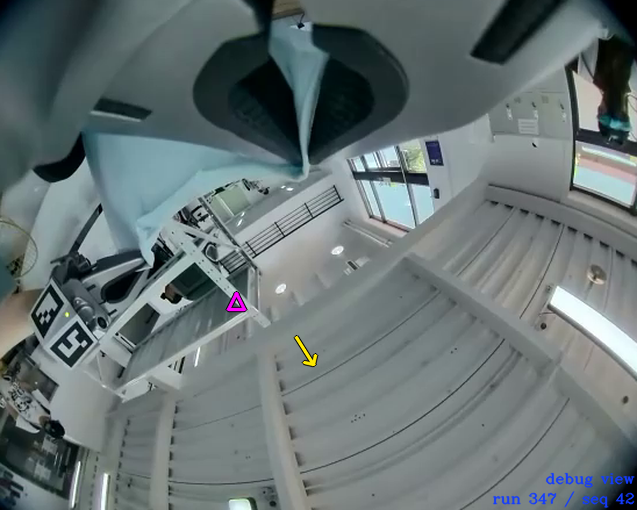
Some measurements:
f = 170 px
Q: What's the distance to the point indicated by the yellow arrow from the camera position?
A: approx. 1.55 metres
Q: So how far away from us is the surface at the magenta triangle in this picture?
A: approx. 0.84 metres
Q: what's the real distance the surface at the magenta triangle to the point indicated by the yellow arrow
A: approx. 1.16 metres
